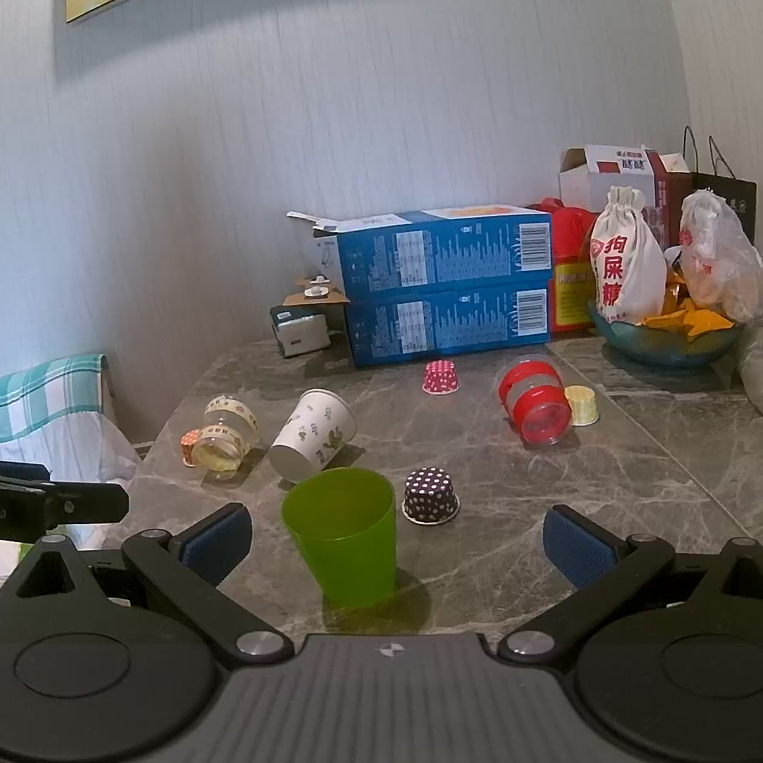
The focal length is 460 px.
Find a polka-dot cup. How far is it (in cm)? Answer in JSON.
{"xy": [429, 492], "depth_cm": 35.8}
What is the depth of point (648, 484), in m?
0.361
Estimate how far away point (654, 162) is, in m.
0.712
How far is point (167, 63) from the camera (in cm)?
62.5
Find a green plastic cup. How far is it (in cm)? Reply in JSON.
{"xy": [340, 517], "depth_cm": 30.7}
